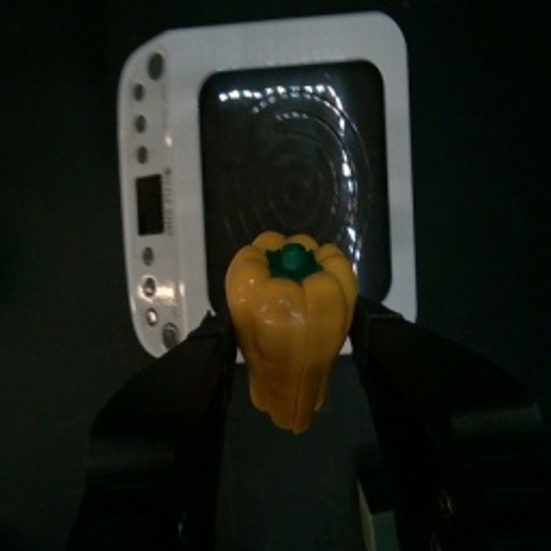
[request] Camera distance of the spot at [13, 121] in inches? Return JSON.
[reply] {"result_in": 8.9}
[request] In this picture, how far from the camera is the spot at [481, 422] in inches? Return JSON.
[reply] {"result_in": 2.8}
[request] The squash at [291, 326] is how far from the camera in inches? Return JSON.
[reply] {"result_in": 4.1}
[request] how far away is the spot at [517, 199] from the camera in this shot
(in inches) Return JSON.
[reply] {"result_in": 8.9}
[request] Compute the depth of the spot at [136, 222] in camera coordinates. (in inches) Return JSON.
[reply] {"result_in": 8.4}
